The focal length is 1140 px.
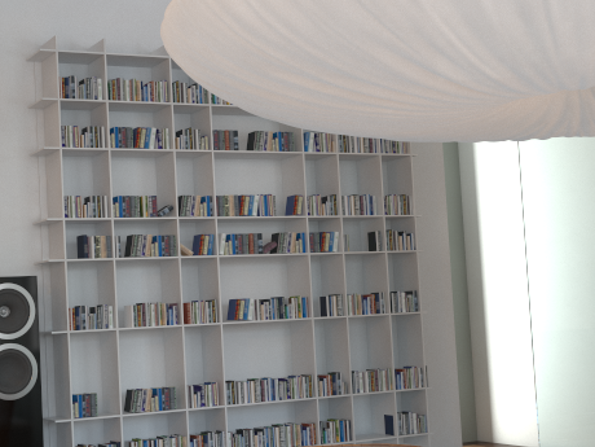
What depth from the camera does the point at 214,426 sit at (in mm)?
5608

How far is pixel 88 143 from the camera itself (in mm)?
5296

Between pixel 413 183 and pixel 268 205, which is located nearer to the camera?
pixel 268 205

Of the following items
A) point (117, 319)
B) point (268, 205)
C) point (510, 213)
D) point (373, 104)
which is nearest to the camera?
point (373, 104)

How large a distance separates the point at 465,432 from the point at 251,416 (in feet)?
12.6

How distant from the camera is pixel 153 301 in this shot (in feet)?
18.4

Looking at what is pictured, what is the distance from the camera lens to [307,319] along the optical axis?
19.0 feet

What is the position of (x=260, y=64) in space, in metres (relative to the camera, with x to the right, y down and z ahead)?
(-0.06, -0.25, 1.83)

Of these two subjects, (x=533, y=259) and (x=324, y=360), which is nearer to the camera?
(x=533, y=259)

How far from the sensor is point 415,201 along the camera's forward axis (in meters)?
6.46

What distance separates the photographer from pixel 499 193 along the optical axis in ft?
29.7

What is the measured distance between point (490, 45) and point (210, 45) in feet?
1.54

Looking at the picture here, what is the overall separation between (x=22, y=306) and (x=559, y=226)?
7.83ft

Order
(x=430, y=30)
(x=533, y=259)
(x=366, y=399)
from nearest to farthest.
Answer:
(x=430, y=30)
(x=533, y=259)
(x=366, y=399)

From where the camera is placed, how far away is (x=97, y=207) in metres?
5.30

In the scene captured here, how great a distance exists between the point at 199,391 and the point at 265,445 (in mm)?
447

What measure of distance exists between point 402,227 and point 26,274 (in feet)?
6.85

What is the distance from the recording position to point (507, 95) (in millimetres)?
1869

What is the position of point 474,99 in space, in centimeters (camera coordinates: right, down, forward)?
(29, -20, 189)

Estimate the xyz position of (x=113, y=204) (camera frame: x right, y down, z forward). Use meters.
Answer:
(-0.87, -0.09, 5.35)

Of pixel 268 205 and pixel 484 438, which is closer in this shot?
pixel 268 205

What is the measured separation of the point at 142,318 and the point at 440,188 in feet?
6.73

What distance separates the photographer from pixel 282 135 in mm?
5834
